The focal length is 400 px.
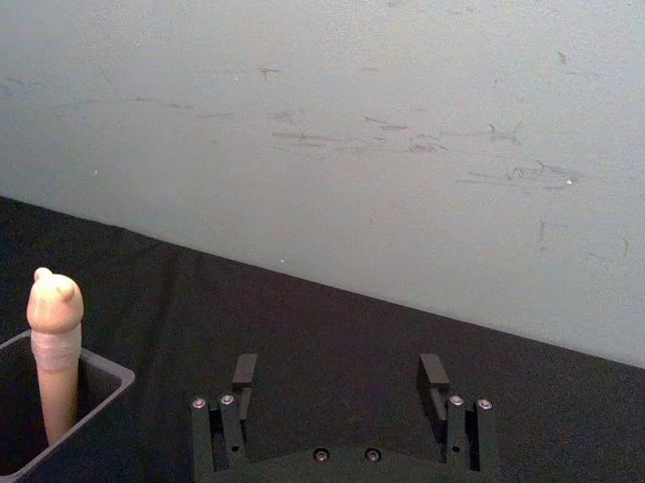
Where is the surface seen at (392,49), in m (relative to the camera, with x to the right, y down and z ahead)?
(0.061, -0.161, 0.330)

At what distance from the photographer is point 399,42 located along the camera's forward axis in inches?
12.84

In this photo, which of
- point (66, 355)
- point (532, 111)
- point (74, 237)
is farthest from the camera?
point (74, 237)

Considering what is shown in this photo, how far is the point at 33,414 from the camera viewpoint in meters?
0.182

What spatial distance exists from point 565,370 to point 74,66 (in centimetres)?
62.1

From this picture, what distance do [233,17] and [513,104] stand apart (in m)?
0.266

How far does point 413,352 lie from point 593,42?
0.894 ft

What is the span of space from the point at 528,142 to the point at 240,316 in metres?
0.298

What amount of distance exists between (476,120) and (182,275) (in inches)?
13.36

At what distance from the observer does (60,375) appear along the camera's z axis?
0.151 m

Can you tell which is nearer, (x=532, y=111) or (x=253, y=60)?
(x=532, y=111)

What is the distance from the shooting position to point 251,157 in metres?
0.430

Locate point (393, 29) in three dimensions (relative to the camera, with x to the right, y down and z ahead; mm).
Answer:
(60, -175, 324)

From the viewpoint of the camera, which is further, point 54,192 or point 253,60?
point 54,192

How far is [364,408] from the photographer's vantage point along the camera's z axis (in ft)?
0.995

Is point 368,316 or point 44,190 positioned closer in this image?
point 368,316

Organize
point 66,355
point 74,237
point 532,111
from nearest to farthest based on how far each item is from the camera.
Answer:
1. point 66,355
2. point 532,111
3. point 74,237

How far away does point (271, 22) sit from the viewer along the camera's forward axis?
36.2 cm

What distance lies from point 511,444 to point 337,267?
0.756 feet

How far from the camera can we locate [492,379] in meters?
0.326

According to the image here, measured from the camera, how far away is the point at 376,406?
30.5cm

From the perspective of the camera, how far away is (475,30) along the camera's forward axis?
0.989 ft

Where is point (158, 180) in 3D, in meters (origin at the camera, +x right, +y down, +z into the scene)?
(-0.203, -0.077, 0.499)
